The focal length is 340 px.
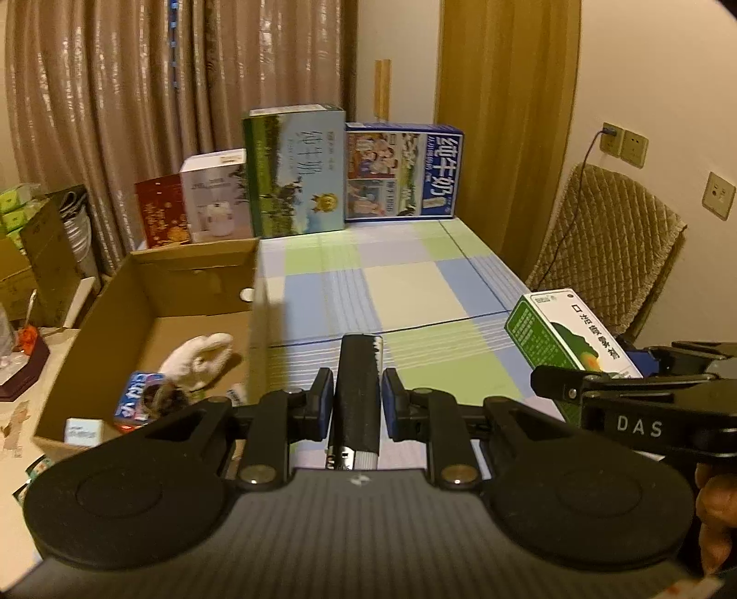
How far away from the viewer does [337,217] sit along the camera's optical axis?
75.2 centimetres

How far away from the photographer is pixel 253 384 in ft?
0.96

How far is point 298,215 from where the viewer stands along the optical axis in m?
0.72

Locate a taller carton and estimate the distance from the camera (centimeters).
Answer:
[295, 170], 66.0 centimeters

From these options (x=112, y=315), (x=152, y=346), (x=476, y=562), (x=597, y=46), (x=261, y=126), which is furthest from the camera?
(x=597, y=46)

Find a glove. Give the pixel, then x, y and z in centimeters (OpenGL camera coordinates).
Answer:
(198, 360), at (-20.0, -8.6, -39.0)

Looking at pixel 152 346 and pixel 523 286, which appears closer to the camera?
pixel 152 346

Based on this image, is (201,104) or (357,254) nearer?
(357,254)

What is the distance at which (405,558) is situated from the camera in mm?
39

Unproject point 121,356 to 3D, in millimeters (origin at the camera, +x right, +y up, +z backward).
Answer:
(-325, -90, -382)

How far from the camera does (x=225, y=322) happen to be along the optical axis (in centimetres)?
51.1

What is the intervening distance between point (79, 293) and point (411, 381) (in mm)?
1406

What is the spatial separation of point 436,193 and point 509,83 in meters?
0.41

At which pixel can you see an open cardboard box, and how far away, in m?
[152,276], 0.465 m

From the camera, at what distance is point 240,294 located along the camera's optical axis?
51.5cm

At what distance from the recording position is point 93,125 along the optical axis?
3.579 feet

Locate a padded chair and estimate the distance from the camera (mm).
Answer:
[607,257], 780 mm

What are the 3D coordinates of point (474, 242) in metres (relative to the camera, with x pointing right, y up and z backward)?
(0.262, 0.111, -0.748)

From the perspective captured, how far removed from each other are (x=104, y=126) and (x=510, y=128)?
1657mm

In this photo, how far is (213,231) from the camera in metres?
0.68

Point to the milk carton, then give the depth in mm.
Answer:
(406, 175), 758 mm

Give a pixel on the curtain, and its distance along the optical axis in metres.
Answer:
(137, 92), 1.122 metres

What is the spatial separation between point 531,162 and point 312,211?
709 millimetres
